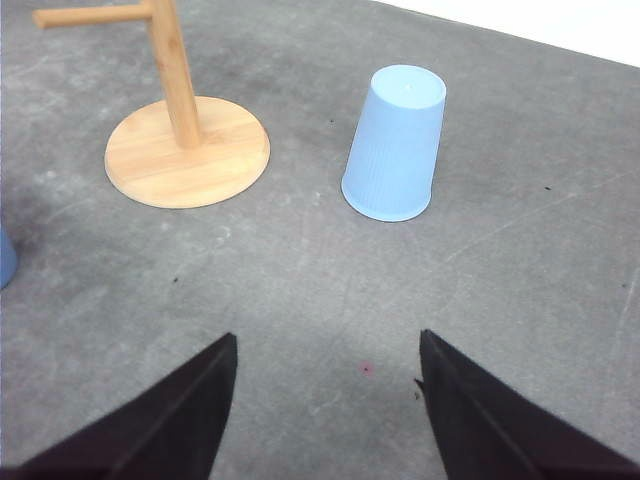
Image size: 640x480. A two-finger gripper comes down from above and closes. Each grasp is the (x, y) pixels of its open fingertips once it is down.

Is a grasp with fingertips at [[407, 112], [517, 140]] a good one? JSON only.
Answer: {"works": false, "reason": "finger_hits_object"}

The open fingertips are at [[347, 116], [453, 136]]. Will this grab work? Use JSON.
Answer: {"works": true}

